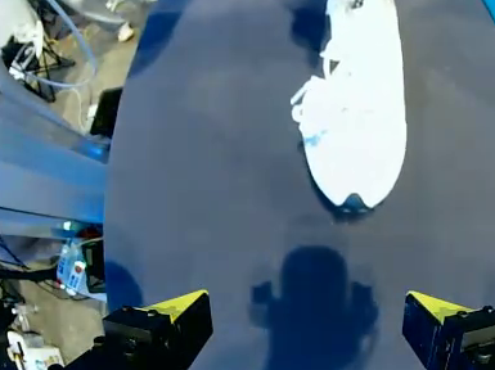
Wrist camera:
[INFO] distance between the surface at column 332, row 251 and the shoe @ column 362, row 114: 144 millimeters
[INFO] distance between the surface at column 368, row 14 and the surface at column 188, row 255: 331 millimeters
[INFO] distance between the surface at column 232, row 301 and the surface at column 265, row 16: 396 millimeters
